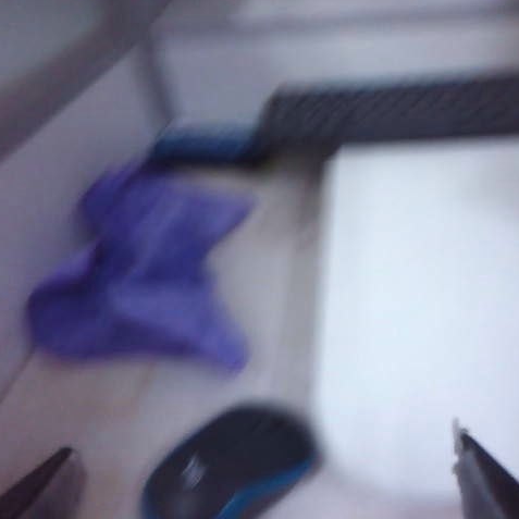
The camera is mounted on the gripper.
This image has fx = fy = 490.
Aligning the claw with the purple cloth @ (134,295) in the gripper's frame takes 11.9cm left and 11.1cm down.
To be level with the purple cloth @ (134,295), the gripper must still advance 22.6cm.
